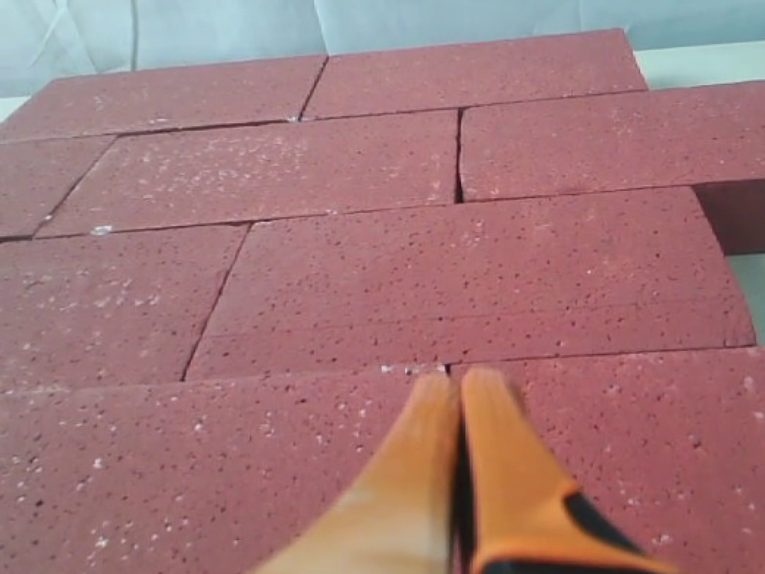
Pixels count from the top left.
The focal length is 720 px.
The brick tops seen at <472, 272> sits 22.0 cm from the gripper's fingertips.
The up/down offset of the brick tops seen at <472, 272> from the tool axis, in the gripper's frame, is 6.4 cm down.
